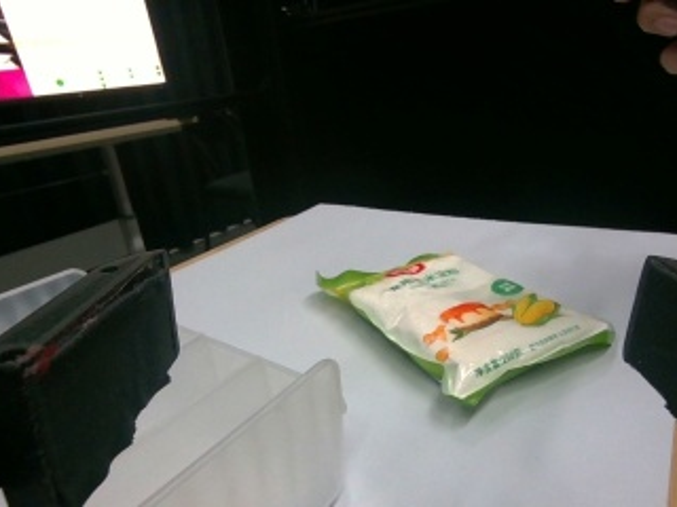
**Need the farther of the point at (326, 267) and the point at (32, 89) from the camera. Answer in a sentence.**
Measured from the camera, the farther of the point at (326, 267) and the point at (32, 89) is the point at (32, 89).

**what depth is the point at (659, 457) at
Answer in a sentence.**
In this image, the depth of the point at (659, 457) is roughly 9.1 inches.

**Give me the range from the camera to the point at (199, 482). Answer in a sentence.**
In camera coordinates, the point at (199, 482) has a depth of 5.9 inches.

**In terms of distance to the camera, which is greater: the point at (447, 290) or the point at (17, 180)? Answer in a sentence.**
Out of the point at (447, 290) and the point at (17, 180), the one further from the camera is the point at (17, 180).

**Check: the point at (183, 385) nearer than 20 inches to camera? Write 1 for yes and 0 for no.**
1

